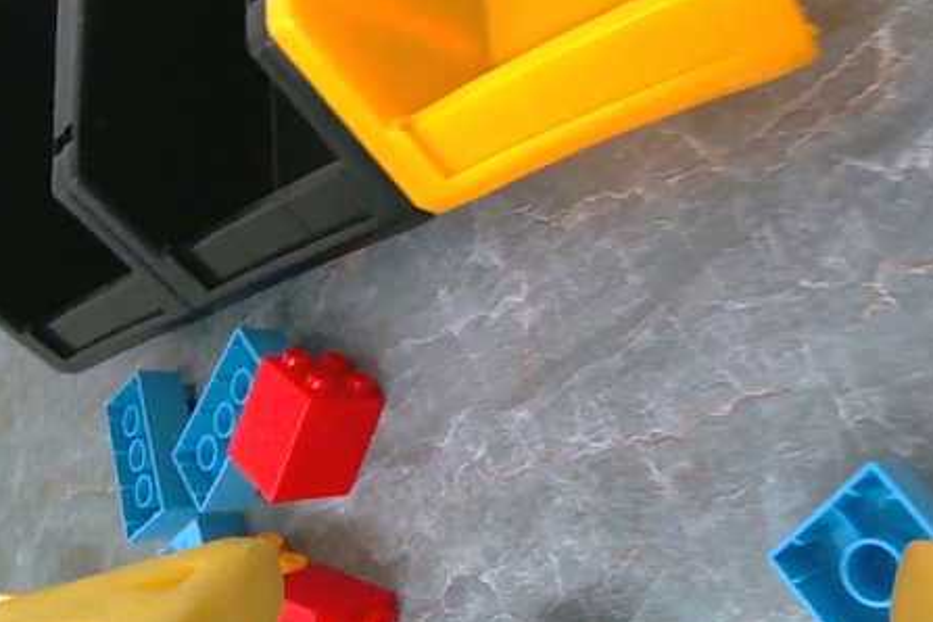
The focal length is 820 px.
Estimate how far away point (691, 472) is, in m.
0.21
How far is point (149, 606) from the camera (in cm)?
7.3
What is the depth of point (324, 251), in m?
0.27
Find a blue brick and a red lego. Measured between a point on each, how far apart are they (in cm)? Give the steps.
Blue brick: at (218, 489), depth ≈ 29.7 cm
Red lego: at (312, 412), depth ≈ 26.1 cm
Offset across the image ≈ 5.8 cm
Depth offset = 29.7 - 26.1 = 3.6 cm
Distance = sqrt(offset across the image^2 + depth offset^2) = sqrt(5.8^2 + 3.6^2) = 6.8 cm
